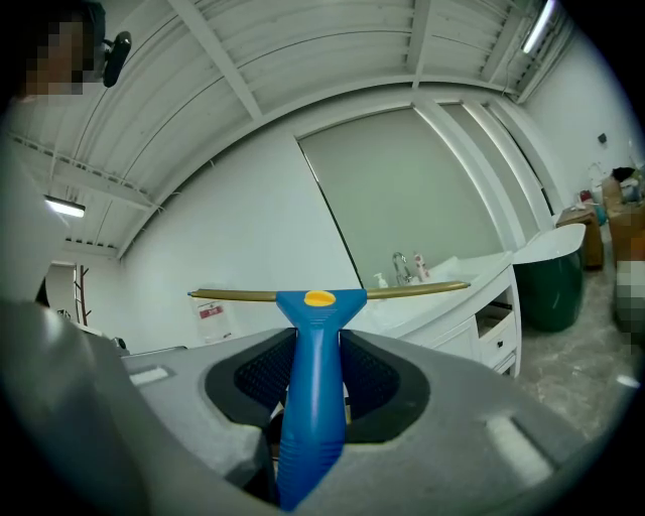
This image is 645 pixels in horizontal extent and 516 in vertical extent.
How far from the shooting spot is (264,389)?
66 millimetres

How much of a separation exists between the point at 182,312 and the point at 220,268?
856 mm

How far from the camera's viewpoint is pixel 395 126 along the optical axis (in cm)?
119.3

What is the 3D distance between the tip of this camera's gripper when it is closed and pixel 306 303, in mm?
23

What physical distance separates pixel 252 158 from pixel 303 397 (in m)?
1.756

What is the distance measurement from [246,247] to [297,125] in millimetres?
1300

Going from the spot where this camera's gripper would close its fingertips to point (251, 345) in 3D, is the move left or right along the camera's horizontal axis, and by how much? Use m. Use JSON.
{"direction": "left", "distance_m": 0.031}

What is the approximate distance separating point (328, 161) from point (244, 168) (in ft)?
2.717

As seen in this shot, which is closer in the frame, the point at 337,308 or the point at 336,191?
the point at 337,308

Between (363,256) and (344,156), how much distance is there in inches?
37.47

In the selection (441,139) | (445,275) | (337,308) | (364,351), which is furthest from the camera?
(441,139)

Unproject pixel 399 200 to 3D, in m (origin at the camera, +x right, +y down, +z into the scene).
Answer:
(0.656, -0.480, 1.135)

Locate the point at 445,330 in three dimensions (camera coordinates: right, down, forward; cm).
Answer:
(51.0, 29.5, 48.0)

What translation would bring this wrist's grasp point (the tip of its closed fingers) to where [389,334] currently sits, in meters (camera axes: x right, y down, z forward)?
(0.263, 0.232, 0.397)

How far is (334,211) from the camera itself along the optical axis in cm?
123.8

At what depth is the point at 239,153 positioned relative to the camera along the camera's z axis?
1.335 metres

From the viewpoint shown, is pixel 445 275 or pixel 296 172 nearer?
pixel 445 275

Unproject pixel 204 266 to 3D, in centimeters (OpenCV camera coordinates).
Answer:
(-116.2, 8.8, 129.9)

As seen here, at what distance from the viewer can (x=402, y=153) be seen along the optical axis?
1159 mm

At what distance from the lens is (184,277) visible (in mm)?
1356

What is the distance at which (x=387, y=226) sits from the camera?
114.0 centimetres

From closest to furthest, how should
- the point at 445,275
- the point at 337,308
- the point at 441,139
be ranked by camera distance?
the point at 337,308 < the point at 445,275 < the point at 441,139

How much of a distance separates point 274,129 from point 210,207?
105.9 cm

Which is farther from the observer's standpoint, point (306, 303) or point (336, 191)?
point (336, 191)

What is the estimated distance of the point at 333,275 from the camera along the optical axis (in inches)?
41.62

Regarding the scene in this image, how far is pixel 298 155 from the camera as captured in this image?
118.7 cm

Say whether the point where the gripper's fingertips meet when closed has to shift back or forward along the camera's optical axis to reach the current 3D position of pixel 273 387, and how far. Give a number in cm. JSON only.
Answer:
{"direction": "back", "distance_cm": 3.3}
